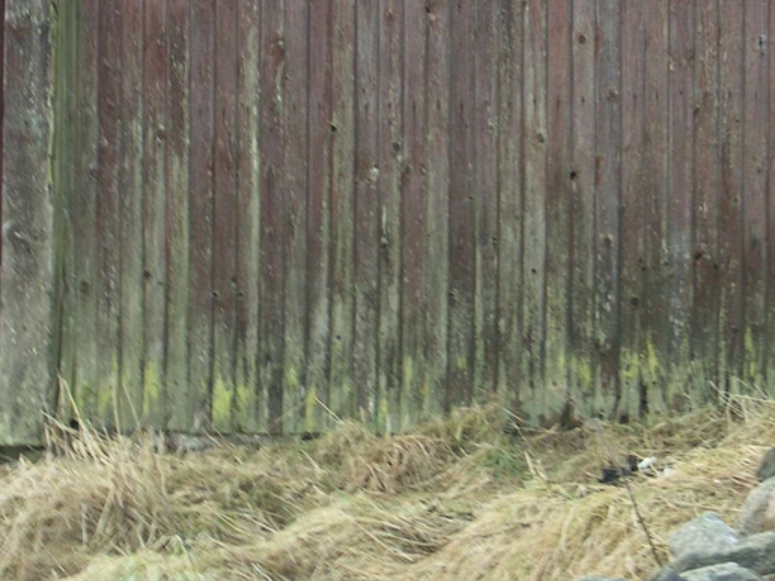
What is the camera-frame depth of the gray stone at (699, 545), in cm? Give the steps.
Edge pixels: (669, 558), (738, 533)
Real size parallel to the image plane ≈ 16.7 cm
Apparent size = √((738 - 669)² + (558 - 533)²) = 73 px
Focal length ≈ 1490 px
Depth = focal length · real size / apparent size = 1490 · 16.7 / 73 = 340.9 cm
